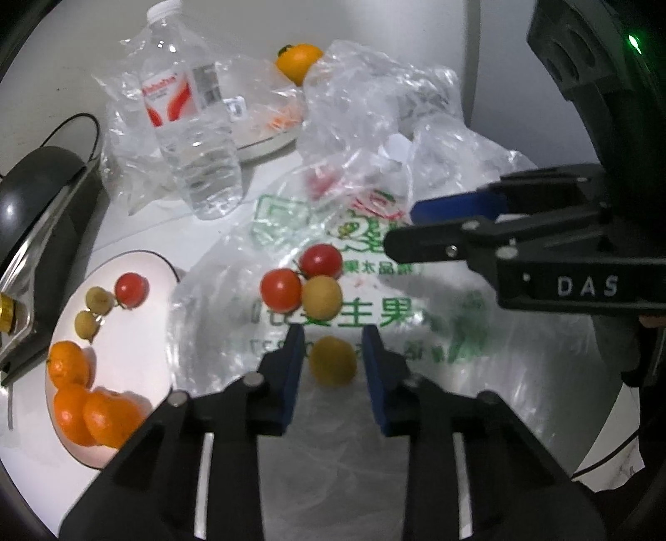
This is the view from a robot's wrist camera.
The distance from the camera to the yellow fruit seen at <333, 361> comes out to 12.1 cm.
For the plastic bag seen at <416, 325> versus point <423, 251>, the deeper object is the plastic bag seen at <416, 325>.
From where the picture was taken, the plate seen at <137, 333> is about 14.8 cm away.
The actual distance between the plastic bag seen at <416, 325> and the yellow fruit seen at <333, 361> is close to 6.0 cm.
